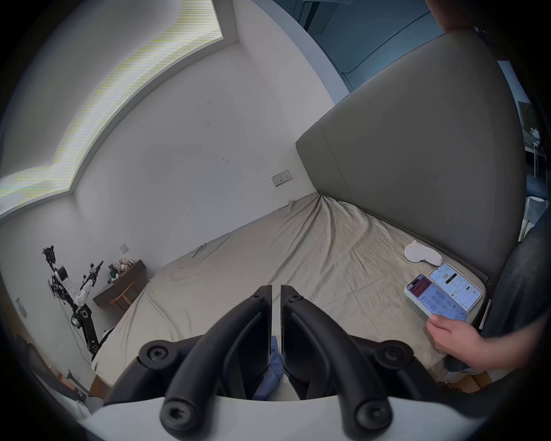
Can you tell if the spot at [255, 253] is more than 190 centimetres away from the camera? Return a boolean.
false

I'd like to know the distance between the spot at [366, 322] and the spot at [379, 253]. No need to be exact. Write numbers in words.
twenty-four centimetres

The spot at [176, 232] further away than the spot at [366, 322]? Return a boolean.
true

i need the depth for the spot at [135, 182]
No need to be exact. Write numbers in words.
one hundred thirty-five centimetres

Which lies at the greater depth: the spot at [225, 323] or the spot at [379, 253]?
the spot at [379, 253]

